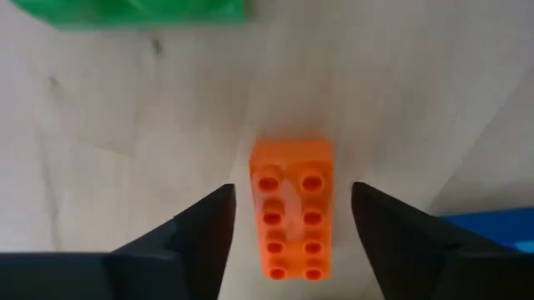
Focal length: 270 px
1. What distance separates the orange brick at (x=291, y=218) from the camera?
4.3 inches.
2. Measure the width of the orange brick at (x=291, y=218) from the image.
1.2 inches.
